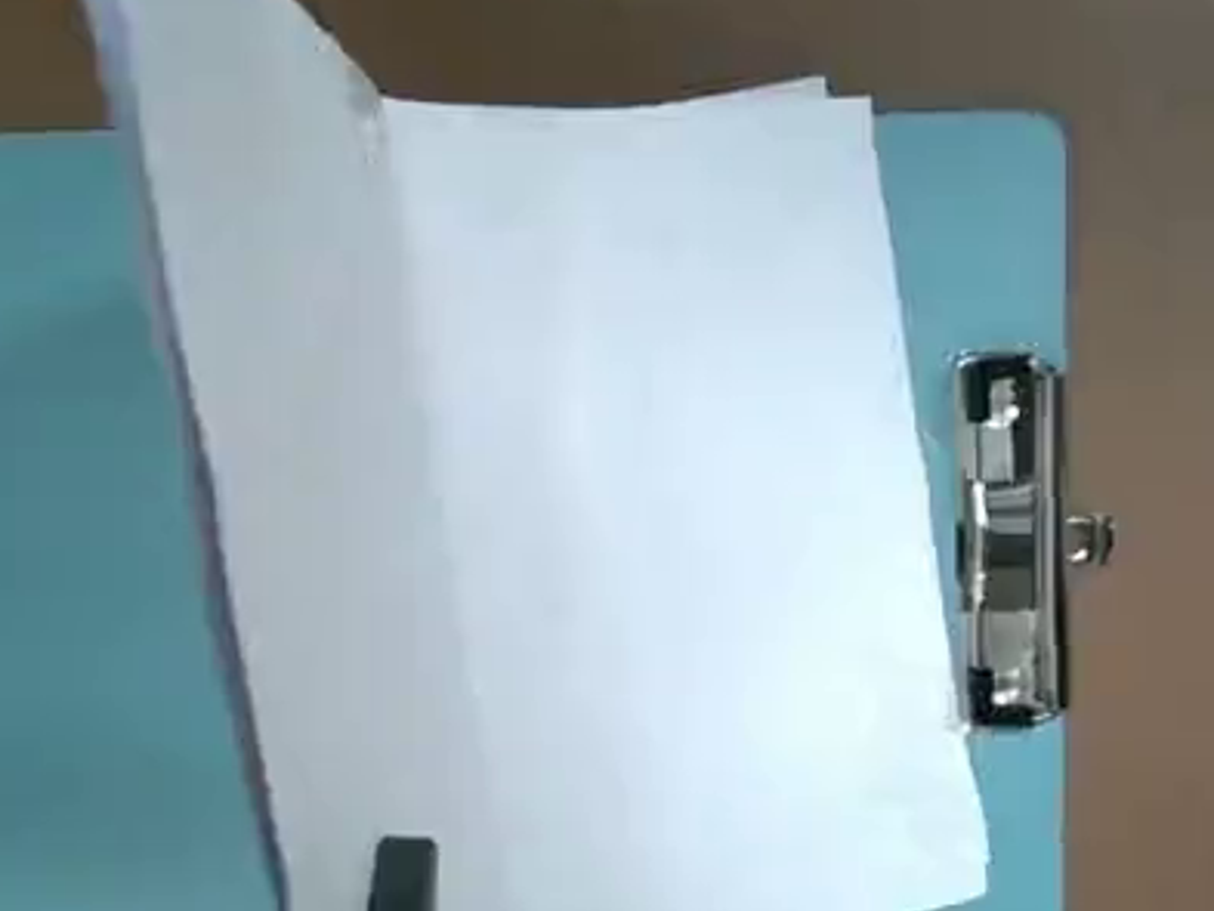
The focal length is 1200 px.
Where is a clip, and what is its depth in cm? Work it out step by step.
Pixel: (1011, 545)
Edges: (1033, 356), (1033, 724)
Size in pixels = 724 - 356 = 368 px
True size ≈ 9.5 cm
Depth = focal length × true size / size in pixels = 1200 × 9.5 / 368 = 31.0 cm
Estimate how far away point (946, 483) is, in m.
0.306
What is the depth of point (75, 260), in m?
0.294
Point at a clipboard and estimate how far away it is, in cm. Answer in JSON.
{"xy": [10, 526], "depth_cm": 29.7}
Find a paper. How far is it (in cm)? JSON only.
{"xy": [628, 591], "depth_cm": 29.4}
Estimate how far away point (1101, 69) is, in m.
0.305
